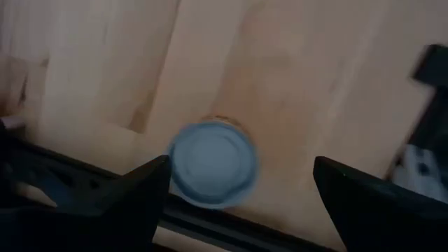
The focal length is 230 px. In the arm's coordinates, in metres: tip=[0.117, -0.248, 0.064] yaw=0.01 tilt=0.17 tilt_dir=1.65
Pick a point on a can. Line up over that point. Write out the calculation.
Can: pixel (211, 164)
Where the gripper would land: (241, 144)
Gap right in the image ~ -0.021 m
Gap up in the image ~ -0.016 m
Image right, in the arm's axes = (cos(yaw), sin(yaw)) = (cos(0.01), sin(0.01)) = (1.000, 0.010)
Image up, in the arm's axes = (-sin(yaw), cos(yaw)) = (-0.010, 1.000)
Move = gap right * image right + gap up * image up = -0.021 * (1.000, 0.010) + (-0.016) * (-0.010, 1.000) = (-0.021, -0.016) m
New position = tip + move = (0.117, -0.248) + (-0.021, -0.016) = (0.096, -0.264) m
Distance to move = sqrt((-0.021)**2 + (-0.016)**2) = 0.026 m
Lined up before moving (within 0.02 m)? 0.026 >= 0.02, so no
